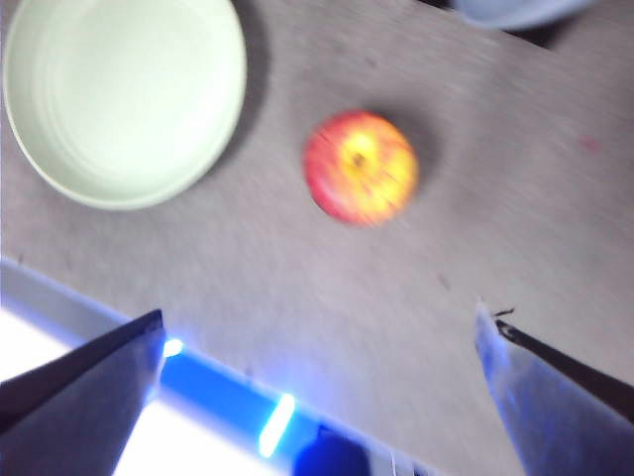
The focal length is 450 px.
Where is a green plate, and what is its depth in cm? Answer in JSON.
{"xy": [124, 89], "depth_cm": 35.9}
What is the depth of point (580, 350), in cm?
30.6
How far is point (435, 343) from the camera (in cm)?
32.3
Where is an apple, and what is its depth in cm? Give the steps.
Location: (360, 161)
Opposite edges: (318, 127), (401, 210)
Span in pixels = sqrt((401 - 318)**2 + (210 - 127)**2) = 117 px
Physical span ~ 7.2 cm
Distance = focal length * physical span / span in pixels = 450 * 7.2 / 117 = 27.7 cm
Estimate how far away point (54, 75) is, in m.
0.369
